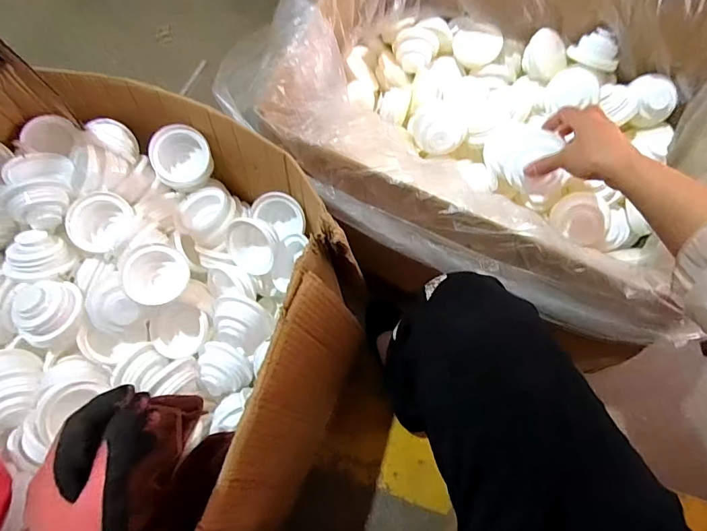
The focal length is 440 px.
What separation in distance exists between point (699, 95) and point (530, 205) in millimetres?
291

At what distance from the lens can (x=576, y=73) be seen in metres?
0.691

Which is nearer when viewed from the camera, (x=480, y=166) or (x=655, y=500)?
(x=655, y=500)

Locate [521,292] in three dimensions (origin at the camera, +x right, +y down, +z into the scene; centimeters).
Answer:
(20.7, 3.4, 54.0)

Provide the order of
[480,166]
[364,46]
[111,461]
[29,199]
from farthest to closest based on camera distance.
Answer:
[364,46] > [480,166] > [29,199] > [111,461]

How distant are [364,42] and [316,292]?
20.04 inches

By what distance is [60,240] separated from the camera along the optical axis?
541mm

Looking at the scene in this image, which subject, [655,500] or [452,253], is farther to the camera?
[452,253]

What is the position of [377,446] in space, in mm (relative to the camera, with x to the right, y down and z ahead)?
(43, 324, 784)

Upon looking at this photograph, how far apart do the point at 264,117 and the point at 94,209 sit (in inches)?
9.66

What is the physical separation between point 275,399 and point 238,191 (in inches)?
13.31

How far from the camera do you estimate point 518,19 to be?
696mm

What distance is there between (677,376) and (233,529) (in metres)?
0.724

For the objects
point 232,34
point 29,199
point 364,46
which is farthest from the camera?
point 232,34

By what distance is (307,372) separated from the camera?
1.581 feet

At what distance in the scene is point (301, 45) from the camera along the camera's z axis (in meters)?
0.583

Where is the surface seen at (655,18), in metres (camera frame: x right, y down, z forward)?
(0.434, -0.355, 0.629)

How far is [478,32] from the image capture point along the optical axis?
0.738 metres

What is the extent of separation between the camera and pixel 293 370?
1.505 feet

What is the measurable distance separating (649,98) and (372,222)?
504mm

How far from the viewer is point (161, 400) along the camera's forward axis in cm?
47.3

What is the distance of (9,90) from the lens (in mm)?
582
